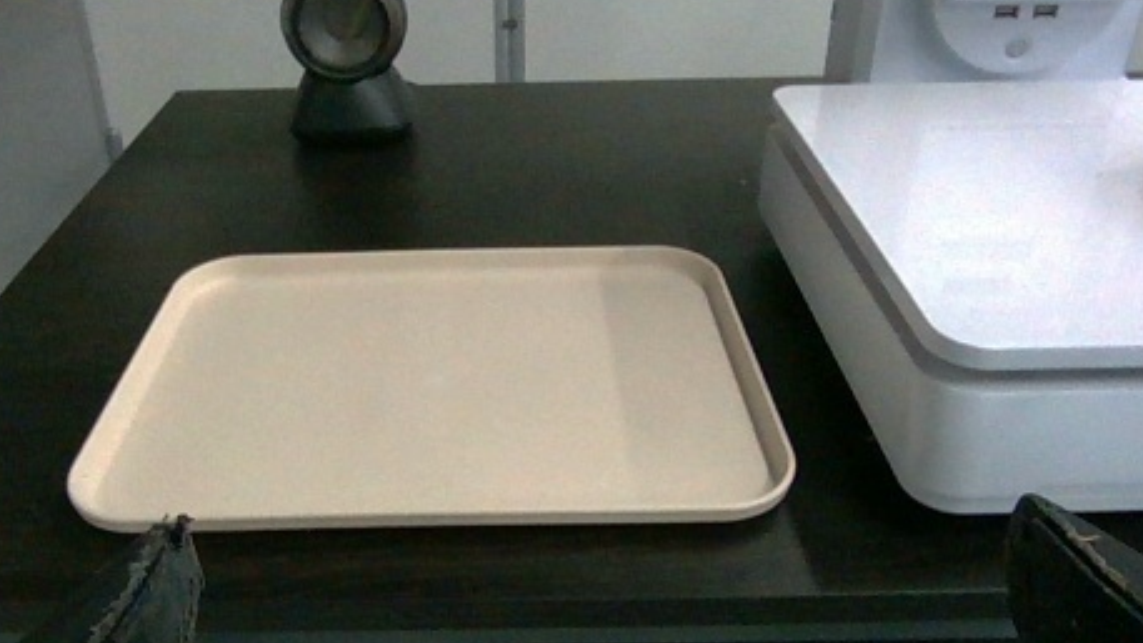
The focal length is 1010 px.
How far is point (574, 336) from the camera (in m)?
0.516
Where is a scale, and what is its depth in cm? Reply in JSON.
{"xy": [986, 26], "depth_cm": 62.6}
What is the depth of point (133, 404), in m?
0.473
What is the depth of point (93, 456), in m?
0.432
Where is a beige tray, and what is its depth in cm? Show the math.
Pixel: (428, 384)
Edge pixels: (114, 394), (762, 382)
Size in the image = sqrt((762 - 114)**2 + (394 - 382)**2) = 648 px
Actual size ~ 30.3 cm
Distance from the camera = focal length * actual size / size in the image = 1010 * 30.3 / 648 = 47.2 cm
